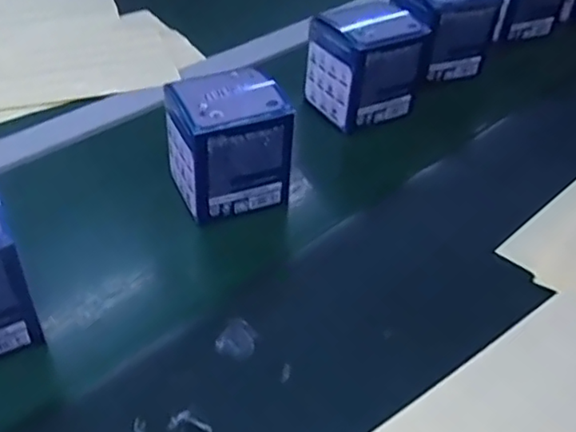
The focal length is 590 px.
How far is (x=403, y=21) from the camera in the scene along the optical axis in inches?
22.28

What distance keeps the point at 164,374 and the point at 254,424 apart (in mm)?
62

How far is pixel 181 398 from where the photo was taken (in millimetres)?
356

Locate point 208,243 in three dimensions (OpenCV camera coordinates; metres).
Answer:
(-0.074, 0.024, 0.531)

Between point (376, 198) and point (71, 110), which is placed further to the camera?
point (376, 198)

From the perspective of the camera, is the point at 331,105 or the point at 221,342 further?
the point at 331,105

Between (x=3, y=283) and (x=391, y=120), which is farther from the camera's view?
(x=391, y=120)

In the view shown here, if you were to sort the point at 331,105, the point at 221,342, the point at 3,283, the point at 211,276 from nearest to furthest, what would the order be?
the point at 3,283 < the point at 221,342 < the point at 211,276 < the point at 331,105

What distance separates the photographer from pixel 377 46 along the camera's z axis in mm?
547

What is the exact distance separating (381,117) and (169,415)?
37.0 centimetres

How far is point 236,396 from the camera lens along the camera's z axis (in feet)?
1.192

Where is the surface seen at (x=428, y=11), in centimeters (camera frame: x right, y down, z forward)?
(13.8, -20.8, 62.2)

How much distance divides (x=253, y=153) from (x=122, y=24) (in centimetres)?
38.2

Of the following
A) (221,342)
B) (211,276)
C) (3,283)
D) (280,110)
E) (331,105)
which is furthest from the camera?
(331,105)

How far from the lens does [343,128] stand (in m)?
0.592

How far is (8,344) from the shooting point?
1.193 feet

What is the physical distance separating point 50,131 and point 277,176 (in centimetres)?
23.8

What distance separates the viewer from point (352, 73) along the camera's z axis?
1.832 feet

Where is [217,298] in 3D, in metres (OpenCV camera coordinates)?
(-0.066, 0.074, 0.535)

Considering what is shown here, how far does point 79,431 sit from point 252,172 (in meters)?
0.229

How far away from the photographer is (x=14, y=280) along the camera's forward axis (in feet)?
1.108

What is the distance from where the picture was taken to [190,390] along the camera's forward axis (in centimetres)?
36.1

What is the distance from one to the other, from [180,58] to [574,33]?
0.510 m
